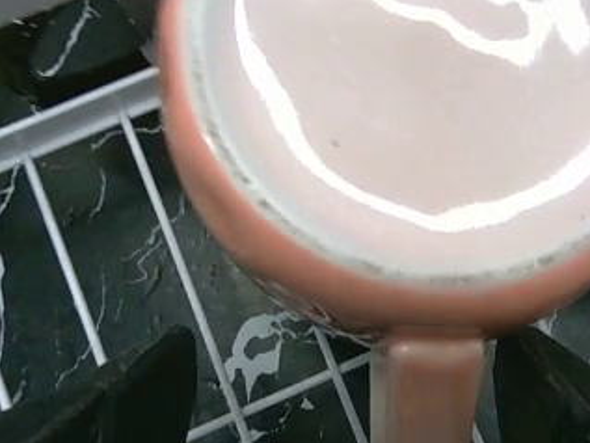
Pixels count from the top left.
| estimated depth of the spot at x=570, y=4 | 4in |
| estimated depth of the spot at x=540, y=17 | 4in |
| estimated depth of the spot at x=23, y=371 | 9in |
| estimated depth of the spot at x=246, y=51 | 4in |
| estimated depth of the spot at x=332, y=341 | 9in |
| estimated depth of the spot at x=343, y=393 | 9in |
